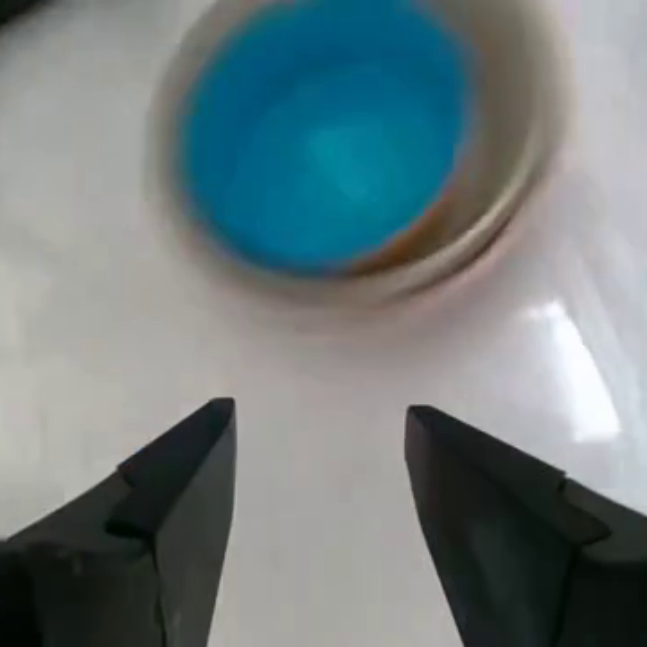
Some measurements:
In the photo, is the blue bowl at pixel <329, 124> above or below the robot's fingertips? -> Above.
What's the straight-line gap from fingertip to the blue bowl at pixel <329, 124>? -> Roughly 0.222 metres.
